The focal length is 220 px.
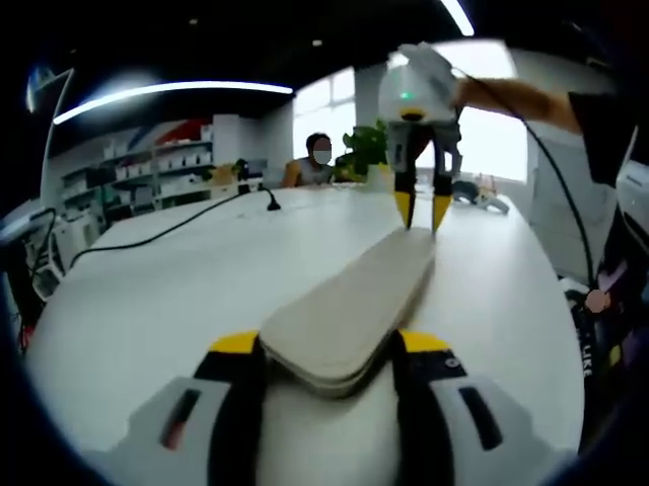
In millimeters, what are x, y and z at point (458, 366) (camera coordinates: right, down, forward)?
(53, 52, 64)

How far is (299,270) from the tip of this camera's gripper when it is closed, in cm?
9.1

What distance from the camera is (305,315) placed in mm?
106

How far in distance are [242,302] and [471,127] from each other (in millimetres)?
2612

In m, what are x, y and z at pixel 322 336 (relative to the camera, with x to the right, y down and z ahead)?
(-0.003, 0.044, 0.091)

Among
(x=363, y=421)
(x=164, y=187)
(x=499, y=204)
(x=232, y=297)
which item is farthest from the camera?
(x=164, y=187)

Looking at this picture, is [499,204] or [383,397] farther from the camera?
[499,204]

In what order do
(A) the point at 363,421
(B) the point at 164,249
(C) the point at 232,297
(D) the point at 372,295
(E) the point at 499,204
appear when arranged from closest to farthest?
(A) the point at 363,421
(D) the point at 372,295
(C) the point at 232,297
(B) the point at 164,249
(E) the point at 499,204

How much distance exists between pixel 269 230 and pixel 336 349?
0.300 metres

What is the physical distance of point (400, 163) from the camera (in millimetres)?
225

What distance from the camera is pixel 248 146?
454.3cm

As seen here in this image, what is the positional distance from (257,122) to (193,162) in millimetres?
1936

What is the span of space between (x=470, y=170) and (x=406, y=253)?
241.6 cm

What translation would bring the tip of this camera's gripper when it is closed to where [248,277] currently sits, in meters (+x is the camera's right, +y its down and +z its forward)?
(-0.076, -0.014, 0.068)

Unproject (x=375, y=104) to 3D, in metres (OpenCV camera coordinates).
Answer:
(0.638, -1.905, 2.493)

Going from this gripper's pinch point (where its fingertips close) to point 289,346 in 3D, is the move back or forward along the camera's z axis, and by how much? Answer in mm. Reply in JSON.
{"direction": "back", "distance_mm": 39}

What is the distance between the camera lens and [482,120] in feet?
5.232

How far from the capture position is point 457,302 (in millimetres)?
145

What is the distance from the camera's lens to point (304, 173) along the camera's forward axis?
1607 mm

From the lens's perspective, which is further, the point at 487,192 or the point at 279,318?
the point at 487,192

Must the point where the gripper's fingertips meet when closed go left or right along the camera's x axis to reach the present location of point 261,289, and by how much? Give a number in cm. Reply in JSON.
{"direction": "left", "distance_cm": 5.8}

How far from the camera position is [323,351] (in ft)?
0.268

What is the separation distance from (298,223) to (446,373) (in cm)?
36.7

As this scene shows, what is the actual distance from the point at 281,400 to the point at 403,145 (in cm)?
25.3

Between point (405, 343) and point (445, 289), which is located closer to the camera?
point (405, 343)

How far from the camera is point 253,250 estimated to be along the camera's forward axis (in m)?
0.264

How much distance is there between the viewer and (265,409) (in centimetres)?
7.0
